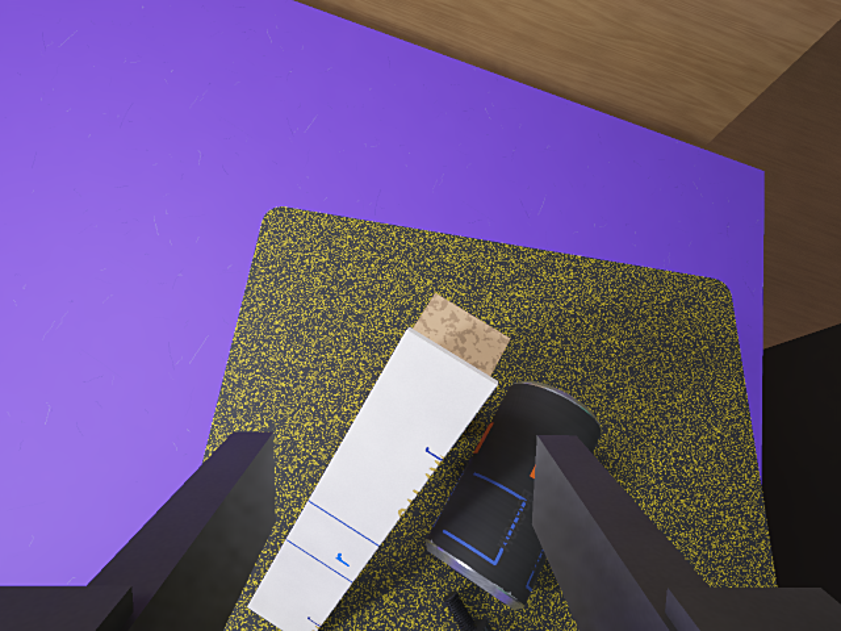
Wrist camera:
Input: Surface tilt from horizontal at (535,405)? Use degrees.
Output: ~36°
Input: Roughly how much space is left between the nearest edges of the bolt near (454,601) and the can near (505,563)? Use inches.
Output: ~0.4 in
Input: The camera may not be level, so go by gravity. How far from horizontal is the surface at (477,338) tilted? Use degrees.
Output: ~0°
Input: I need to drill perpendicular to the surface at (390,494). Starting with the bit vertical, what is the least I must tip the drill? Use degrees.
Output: ~48°
